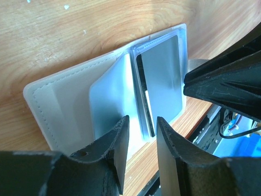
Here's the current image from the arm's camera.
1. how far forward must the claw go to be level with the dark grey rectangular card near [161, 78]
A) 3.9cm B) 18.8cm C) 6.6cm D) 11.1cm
A)
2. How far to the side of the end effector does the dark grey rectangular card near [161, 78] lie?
right 1.7cm
